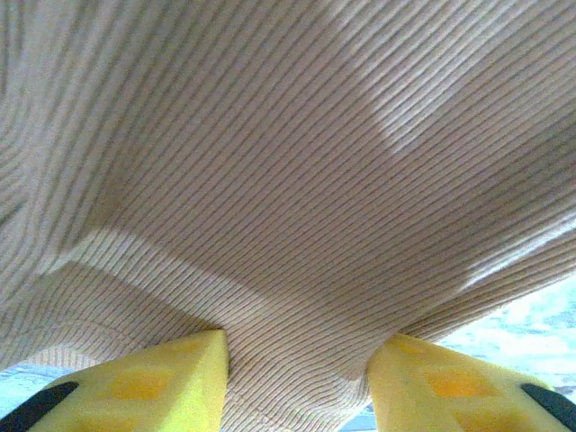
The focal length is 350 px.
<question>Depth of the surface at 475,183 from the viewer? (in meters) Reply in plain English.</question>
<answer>The surface at 475,183 sits 0.062 meters from the camera.</answer>
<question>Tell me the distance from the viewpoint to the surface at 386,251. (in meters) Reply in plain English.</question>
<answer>The estimated depth of the surface at 386,251 from the camera is 0.072 meters.</answer>
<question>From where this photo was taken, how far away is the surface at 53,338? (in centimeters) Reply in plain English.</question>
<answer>Relative to the camera, the surface at 53,338 sits at a depth of 9.2 centimeters.</answer>
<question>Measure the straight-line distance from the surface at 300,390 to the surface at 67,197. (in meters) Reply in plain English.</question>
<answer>distance from the surface at 300,390 to the surface at 67,197 is roughly 0.075 meters</answer>
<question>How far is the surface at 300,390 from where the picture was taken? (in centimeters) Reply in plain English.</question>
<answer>In this image, the depth of the surface at 300,390 is roughly 9.7 centimeters.</answer>
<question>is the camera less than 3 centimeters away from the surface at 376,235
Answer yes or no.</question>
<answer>No</answer>
